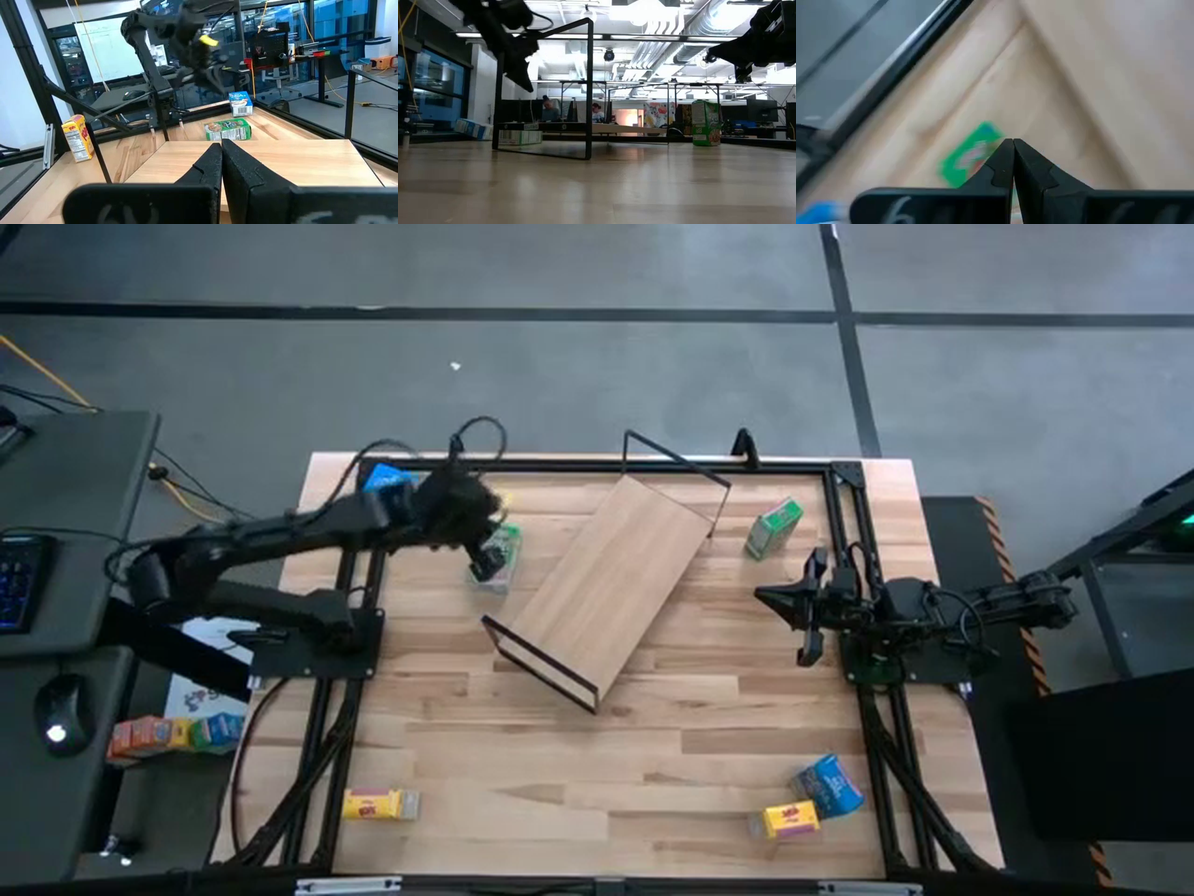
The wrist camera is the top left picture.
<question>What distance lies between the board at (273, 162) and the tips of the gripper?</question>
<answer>about 28.4 cm</answer>
